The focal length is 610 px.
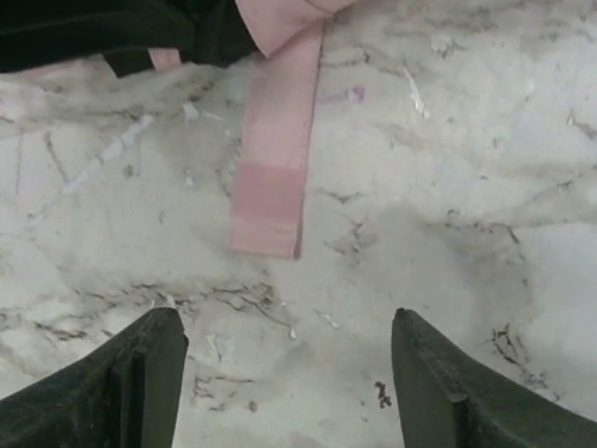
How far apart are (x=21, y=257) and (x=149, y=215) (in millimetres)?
78

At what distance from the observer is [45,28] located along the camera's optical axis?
0.638 ft

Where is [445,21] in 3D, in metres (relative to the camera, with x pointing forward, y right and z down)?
(0.204, 0.049, -0.067)

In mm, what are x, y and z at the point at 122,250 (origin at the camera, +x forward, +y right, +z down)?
(262, -75, 12)

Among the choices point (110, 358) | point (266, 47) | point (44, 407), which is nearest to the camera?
point (44, 407)

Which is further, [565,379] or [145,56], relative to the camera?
[145,56]

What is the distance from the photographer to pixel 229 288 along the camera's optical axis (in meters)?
0.24

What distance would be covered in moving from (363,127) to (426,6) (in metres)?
0.04

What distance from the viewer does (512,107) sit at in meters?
0.20

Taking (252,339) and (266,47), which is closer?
(266,47)

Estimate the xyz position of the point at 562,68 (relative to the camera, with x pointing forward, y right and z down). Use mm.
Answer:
(189, 82, -48)

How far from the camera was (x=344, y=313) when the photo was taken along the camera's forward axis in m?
0.22

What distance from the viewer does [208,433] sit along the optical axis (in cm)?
24.4

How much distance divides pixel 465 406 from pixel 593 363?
12.3 cm

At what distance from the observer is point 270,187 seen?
0.23 metres

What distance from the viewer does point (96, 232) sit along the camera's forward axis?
26.7 cm

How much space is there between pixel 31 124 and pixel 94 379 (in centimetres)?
21.8

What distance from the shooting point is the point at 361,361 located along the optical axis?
0.22 meters

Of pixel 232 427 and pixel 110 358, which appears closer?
pixel 110 358

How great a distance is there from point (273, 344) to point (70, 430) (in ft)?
0.51

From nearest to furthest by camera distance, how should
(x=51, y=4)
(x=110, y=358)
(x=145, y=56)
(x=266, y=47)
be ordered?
(x=110, y=358)
(x=51, y=4)
(x=266, y=47)
(x=145, y=56)

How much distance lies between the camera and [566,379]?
0.617 feet

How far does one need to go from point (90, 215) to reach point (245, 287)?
0.271 ft
